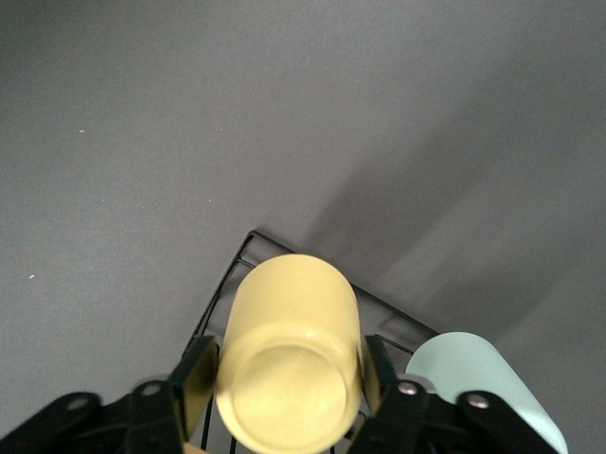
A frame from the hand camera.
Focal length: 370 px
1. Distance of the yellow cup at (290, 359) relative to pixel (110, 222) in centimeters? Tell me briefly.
My estimate is 22.7 cm.
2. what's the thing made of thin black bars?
It's a black wire rack.
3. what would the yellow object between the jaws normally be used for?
holding drinks
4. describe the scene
A black gripper is closed around or positioned on either side of a pale yellow cup, seen from its base. Under it is a black wire rack, with a pale mint green cup-like object to the right. The surface behind is plain grey with soft shadows across it.
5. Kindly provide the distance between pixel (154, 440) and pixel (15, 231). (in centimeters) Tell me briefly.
That's roughly 29.7 cm.
